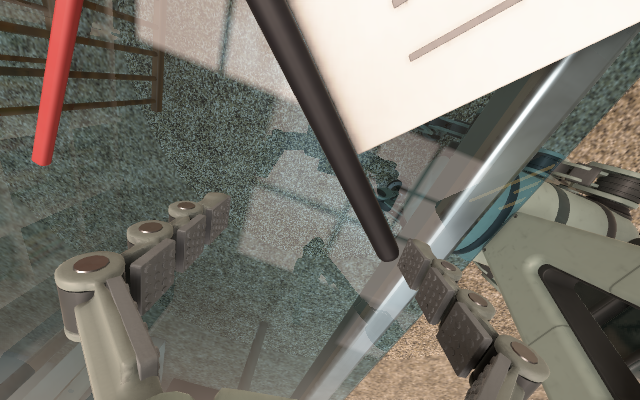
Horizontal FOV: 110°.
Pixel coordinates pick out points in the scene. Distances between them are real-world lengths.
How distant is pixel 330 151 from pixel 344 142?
10 mm

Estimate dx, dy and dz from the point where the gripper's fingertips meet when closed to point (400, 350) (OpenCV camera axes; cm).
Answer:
(53.2, 97.2, 134.4)

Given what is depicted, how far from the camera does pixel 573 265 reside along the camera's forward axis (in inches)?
13.95

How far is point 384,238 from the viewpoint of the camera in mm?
167

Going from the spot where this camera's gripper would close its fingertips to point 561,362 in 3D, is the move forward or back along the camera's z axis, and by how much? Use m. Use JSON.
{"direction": "forward", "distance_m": 0.180}

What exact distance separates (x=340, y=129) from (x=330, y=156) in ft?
0.057

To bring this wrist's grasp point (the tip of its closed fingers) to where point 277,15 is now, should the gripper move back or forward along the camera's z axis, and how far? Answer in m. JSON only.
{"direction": "back", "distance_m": 0.036}

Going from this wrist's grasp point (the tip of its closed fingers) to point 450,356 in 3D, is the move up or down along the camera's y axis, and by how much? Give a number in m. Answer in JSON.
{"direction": "down", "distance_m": 0.044}

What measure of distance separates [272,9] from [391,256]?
0.556 feet

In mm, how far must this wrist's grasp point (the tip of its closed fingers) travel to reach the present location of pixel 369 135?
74

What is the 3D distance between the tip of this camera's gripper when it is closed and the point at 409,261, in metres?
0.060

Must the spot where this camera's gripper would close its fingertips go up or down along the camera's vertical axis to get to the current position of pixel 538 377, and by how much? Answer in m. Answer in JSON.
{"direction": "down", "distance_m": 0.035}

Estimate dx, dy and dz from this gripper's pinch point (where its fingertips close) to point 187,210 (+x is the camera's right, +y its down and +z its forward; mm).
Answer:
(-63, -16, -39)

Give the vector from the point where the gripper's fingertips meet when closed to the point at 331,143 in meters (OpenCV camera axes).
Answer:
(0.008, -0.056, -0.010)

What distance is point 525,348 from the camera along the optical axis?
0.080 meters

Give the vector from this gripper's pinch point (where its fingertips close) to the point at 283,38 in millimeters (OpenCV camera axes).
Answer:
(-18, -104, -32)

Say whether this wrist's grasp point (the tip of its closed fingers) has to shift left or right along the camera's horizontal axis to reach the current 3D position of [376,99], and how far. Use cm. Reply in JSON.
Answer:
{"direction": "right", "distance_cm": 3.7}

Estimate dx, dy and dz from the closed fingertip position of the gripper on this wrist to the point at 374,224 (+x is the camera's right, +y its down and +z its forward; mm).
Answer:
(40, -4, 13)

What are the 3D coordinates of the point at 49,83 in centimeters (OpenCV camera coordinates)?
(-18.0, -7.7, 15.0)

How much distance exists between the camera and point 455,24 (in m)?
0.124
